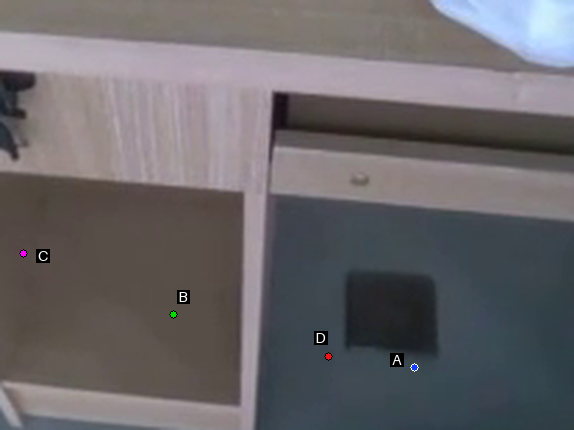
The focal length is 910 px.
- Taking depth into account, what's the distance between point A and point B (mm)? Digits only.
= 320
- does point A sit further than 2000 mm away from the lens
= No
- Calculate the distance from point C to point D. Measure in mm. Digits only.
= 397
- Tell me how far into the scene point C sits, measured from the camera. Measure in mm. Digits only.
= 1019
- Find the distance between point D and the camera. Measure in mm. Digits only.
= 1161
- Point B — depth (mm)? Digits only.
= 1036
